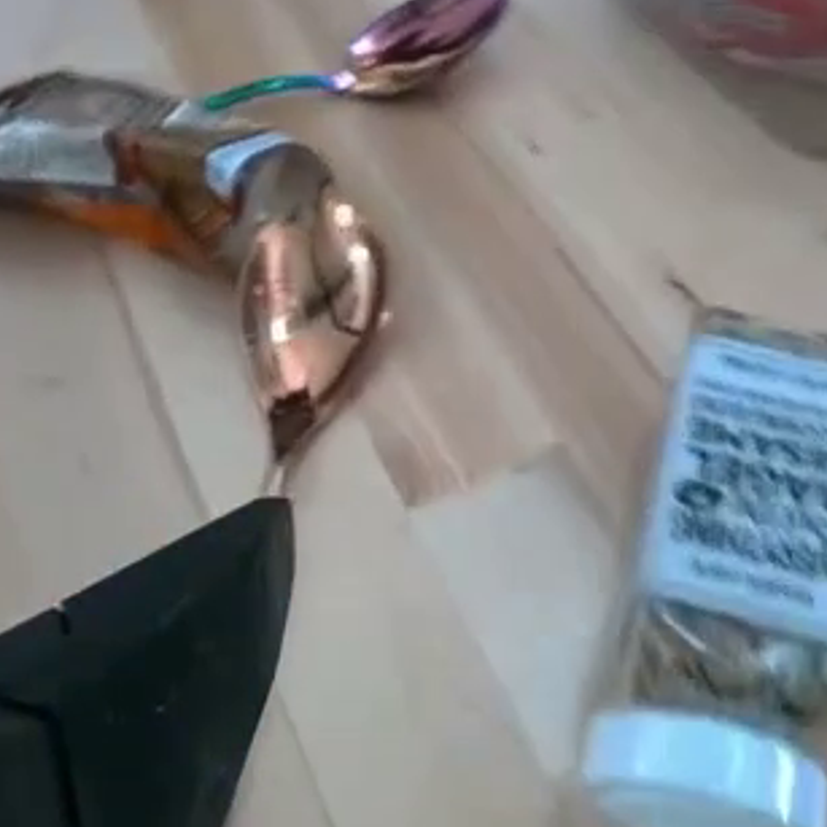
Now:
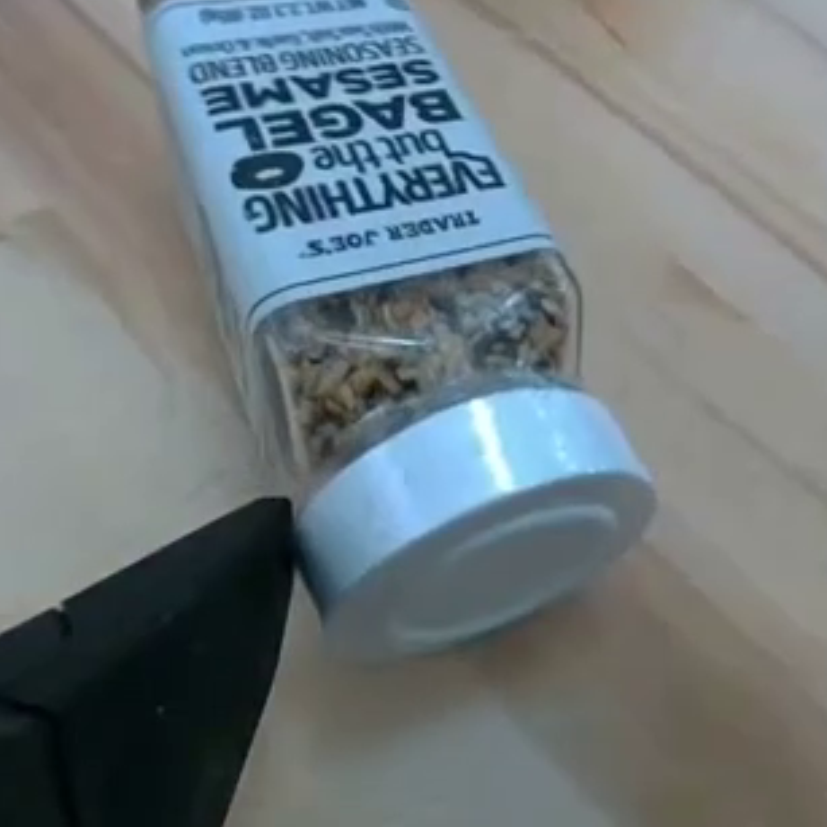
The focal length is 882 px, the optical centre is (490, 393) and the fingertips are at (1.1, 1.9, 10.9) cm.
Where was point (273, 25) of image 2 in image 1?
[765, 384]
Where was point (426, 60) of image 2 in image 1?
out of view
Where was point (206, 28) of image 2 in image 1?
[720, 368]
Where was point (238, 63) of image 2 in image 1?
[724, 404]
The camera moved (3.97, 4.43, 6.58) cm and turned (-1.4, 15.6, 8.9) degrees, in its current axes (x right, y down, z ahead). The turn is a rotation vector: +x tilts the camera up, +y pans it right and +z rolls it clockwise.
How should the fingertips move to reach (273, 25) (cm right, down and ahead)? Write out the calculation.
Same point in image 1: (765, 384)
Lens distortion: small
Corrected for the turn = (765, 384) rotated by (1.4, -15.6, -8.9) degrees = (511, 341)
Disparity in y = 341 − 25 = 316 px
Pixels from centre = 341 − 393 = -52 px
Depth = (focal length × move down − pixels from centre × move ahead) ÷ disparity = (882 × 4.43 − (-52) × 6.58) ÷ 316 = (3907.26 − (-342.16)) ÷ 316 = 4249.42 ÷ 316 = 13.4 cm
Right of the camera = (x − centre x) × depth ÷ focal length = (273 − 490) × 13.4 ÷ 882 = -3.3 cm
Down from the camera = (y − centre y) × depth ÷ focal length = (25 − 393) × 13.4 ÷ 882 = -5.6 cm
From the fingertips = (right, down, depth) − fingertips = (-3.3, -5.6, 13.4) − (1.1, 1.9, 10.9) = (-4.4, -7.5, 2.5) cm
Between the fingers? no
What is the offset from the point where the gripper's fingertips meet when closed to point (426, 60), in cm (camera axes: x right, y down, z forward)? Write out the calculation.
Same point in image 1: out of view, so can't triangulate
Estimated depth ≈ 13.0 cm
Right of the camera = (x − centre x) × depth ÷ focal length = (426 − 490) × 13.0 ÷ 882 = -0.9 cm
Down from the camera = (y − centre y) × depth ÷ focal length = (60 − 393) × 13.0 ÷ 882 = -4.9 cm
From the fingertips = (right, down, depth) − fingertips = (-0.9, -4.9, 13.0) − (1.1, 1.9, 10.9) = (-2.0, -6.8, 2.1) cm
Between the fingers? no
